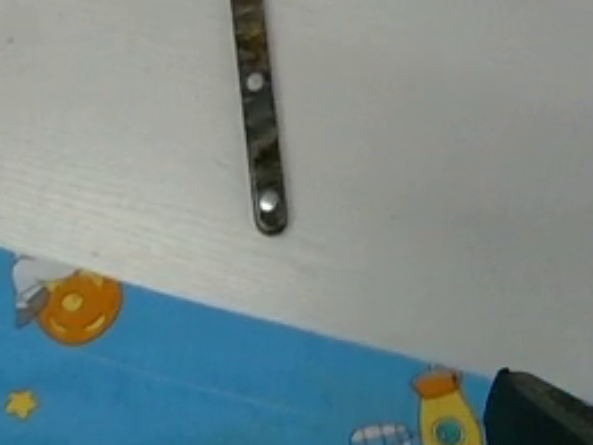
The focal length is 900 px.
> In this picture, how far from the camera is the spot at <110, 427>?
1: 13 inches
2: 6 inches
1
> In this picture, how far from the camera is the spot at <370, 402>?
1: 7 inches
2: 25 inches
3: 46 inches
4: 13 inches
4
> In this picture, how far from the camera is the spot at <496, 290>?
1: 7 inches
2: 13 inches
2
> In this picture, how far from the camera is the spot at <115, 233>?
1: 13 inches
2: 27 inches
1
> In this picture, how far from the camera is the spot at <37, 49>?
1: 14 inches
2: 7 inches
1
> In this picture, how far from the camera is the spot at <5, 247>?
1: 13 inches
2: 7 inches
1
> What's the 3D distance the spot at <110, 427> to the spot at <5, 247>?
1: 3 inches
2: 7 inches
1
> How far back from the lens is the spot at <466, 115>?
1: 1 inch
2: 6 inches
3: 3 inches
4: 14 inches
4
